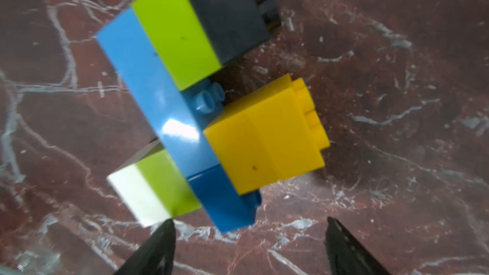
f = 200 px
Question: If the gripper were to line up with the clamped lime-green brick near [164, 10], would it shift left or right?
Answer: left

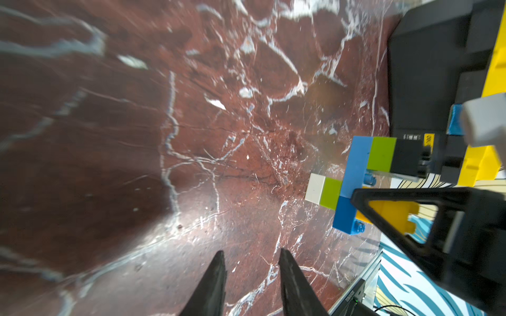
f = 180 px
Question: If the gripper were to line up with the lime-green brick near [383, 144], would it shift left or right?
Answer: right

